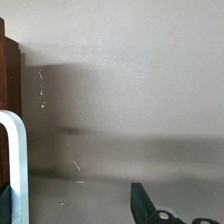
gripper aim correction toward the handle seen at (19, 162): left 4 centimeters, up 3 centimeters
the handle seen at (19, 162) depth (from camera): 14 centimeters
